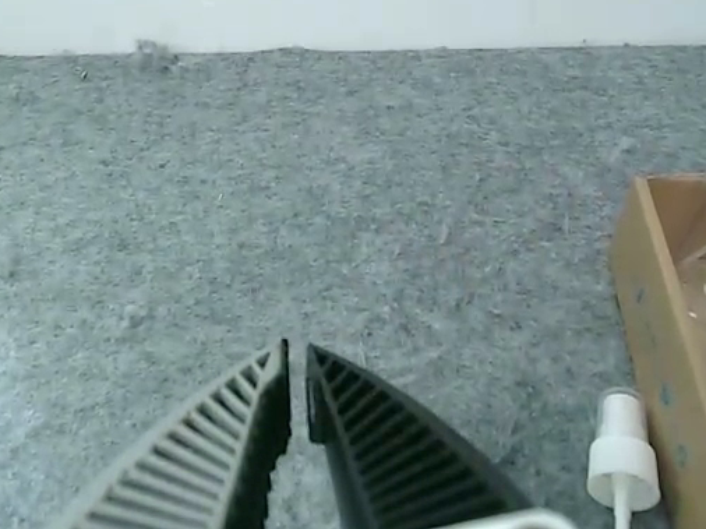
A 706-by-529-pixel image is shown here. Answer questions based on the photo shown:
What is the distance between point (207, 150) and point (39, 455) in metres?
0.21

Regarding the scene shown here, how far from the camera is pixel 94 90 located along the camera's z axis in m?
0.47

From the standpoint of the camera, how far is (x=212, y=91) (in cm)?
46.3

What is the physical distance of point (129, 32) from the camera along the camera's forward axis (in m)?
0.53

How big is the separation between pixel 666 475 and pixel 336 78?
1.122ft

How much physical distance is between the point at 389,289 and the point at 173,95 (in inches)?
9.58

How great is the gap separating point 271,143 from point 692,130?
0.906 feet

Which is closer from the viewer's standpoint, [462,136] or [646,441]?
[646,441]

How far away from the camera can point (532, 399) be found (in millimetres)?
279

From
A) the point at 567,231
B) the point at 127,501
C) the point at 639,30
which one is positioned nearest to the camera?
the point at 127,501

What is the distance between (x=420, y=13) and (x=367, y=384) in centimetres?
44.9

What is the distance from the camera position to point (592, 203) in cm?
36.4

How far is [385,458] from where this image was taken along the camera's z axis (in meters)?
0.10

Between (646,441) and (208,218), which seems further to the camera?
(208,218)

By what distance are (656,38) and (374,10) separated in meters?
0.23

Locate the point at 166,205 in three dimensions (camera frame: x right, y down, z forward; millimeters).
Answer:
(-112, -35, 378)

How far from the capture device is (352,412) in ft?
0.36

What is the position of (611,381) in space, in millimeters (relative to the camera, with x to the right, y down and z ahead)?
(116, 53, 283)

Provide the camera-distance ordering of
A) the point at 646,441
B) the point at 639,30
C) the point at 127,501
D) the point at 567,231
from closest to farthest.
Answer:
the point at 127,501 → the point at 646,441 → the point at 567,231 → the point at 639,30

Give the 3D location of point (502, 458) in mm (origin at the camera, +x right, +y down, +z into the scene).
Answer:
(62, 80, 261)

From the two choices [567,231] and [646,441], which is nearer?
[646,441]

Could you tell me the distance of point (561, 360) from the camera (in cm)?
29.2

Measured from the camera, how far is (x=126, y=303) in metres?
0.33
